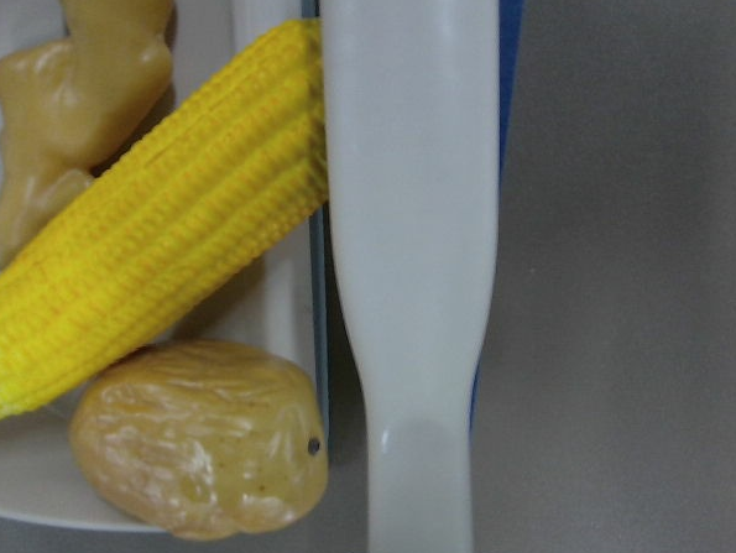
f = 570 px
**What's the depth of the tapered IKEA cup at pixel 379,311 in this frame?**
no tapered IKEA cup visible

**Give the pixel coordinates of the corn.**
154,271

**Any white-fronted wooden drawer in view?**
no

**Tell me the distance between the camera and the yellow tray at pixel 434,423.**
not in view

